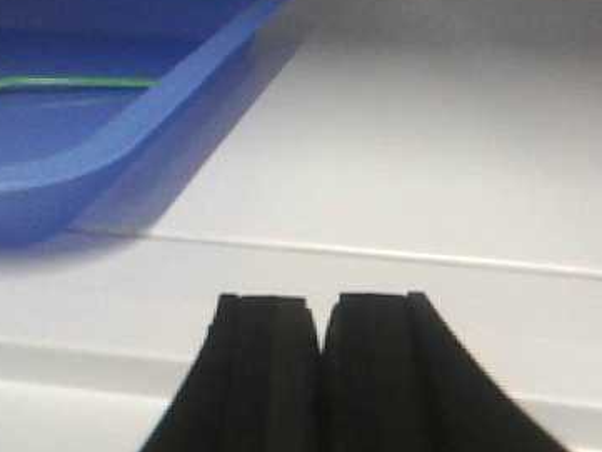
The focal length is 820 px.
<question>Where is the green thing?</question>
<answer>In the blue container</answer>
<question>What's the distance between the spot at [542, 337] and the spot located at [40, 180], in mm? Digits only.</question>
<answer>125</answer>
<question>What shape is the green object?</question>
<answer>Long and thin</answer>
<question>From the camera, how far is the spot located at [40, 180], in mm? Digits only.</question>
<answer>204</answer>
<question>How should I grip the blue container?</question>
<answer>By its rim</answer>
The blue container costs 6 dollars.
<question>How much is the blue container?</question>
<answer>The blue container costs 6 dollars.</answer>
